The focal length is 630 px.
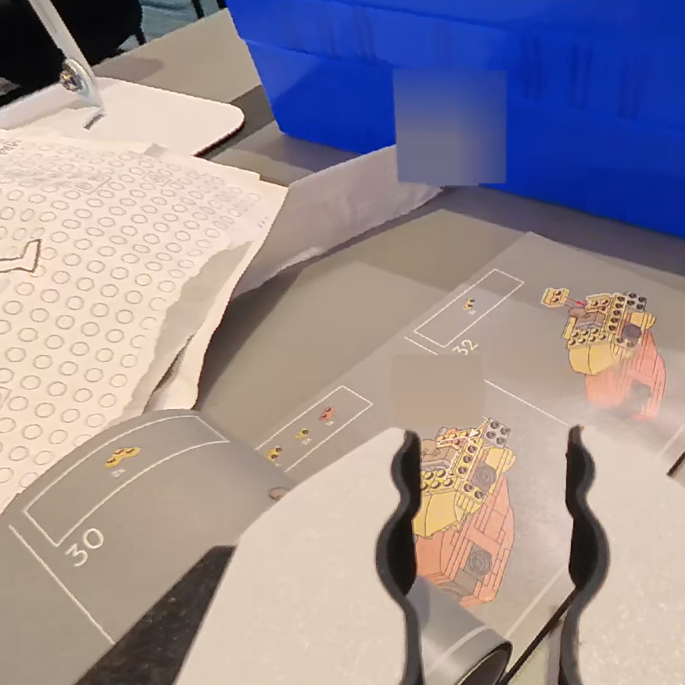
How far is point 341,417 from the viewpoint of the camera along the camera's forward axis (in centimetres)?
24.1

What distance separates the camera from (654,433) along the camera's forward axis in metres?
0.203

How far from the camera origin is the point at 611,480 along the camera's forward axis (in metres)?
0.098

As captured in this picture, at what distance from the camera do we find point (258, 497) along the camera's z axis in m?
0.177

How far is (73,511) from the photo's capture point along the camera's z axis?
0.600ft

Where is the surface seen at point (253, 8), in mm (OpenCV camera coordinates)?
(-37, -161, 388)

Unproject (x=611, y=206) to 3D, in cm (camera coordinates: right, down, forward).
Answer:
(13.1, -6.5, 30.7)

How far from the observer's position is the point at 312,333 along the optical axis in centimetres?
28.9

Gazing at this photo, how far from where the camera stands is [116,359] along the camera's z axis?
263mm

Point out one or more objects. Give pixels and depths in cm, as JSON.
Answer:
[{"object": "blue bin", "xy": [559, 62], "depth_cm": 28.4}, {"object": "open instruction booklet", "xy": [559, 387], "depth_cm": 23.0}]

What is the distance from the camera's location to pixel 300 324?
295 mm
